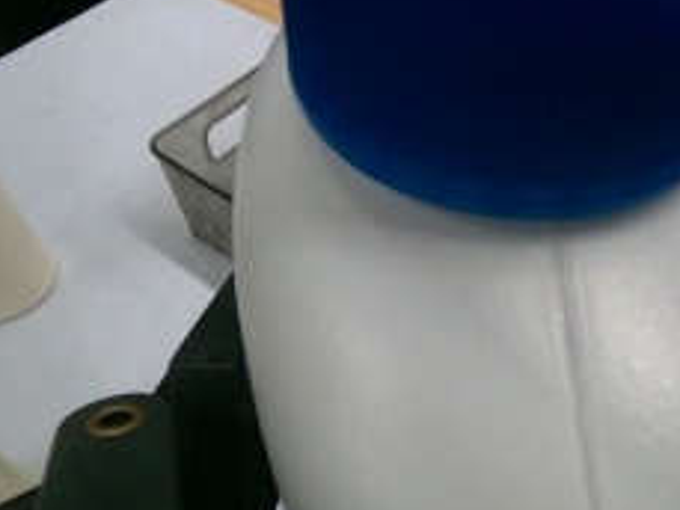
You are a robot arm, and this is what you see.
Prompt: If I'm looking through this camera, how far away is the bottle at [521, 351]?
Response: 0.063 metres.

Prompt: Is it the case that the spot at pixel [500, 297] is closer to the camera than the spot at pixel [224, 63]?
Response: Yes.

Prompt: I'd like the distance from the camera to the spot at pixel [69, 259].
Response: 0.421 metres.

Prompt: Determine whether the spot at pixel [114, 31] is positioned farther from the camera than the spot at pixel [135, 238].
Response: Yes.

